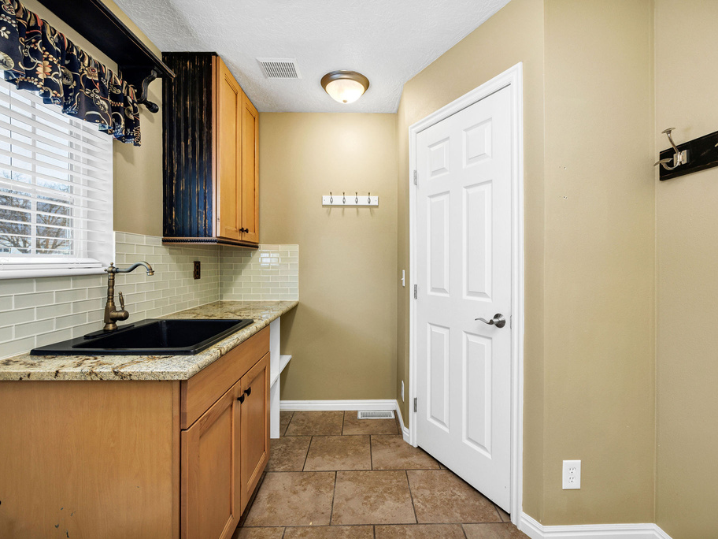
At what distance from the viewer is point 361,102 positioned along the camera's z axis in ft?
8.56

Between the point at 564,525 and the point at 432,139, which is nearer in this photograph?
the point at 564,525

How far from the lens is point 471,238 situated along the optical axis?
1770 mm

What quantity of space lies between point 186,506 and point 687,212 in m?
2.07

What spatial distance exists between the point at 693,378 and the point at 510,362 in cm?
66

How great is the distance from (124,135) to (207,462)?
1.41m

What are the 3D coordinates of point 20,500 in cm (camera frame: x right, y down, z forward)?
(-98, 67, 101)

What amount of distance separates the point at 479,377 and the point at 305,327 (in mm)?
1556

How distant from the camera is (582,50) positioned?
1.40m

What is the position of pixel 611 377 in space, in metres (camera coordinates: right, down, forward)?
(1.11, 0.48, 1.41)

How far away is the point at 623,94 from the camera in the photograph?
4.58ft

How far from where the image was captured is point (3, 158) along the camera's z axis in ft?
3.93

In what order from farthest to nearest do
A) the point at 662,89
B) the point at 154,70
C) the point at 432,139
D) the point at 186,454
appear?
the point at 432,139 > the point at 154,70 > the point at 662,89 > the point at 186,454

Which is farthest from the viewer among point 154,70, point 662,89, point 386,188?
point 386,188

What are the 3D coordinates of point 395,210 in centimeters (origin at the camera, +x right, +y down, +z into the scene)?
(32, -50, 279)

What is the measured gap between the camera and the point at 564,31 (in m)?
1.40

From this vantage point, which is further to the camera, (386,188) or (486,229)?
(386,188)

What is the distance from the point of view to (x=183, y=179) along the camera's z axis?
2.03 metres

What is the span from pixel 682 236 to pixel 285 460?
236cm

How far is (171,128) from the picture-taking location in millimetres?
2021

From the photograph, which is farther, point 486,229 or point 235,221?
point 235,221

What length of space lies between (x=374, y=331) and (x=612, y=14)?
2.38 metres

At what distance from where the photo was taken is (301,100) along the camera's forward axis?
8.57ft
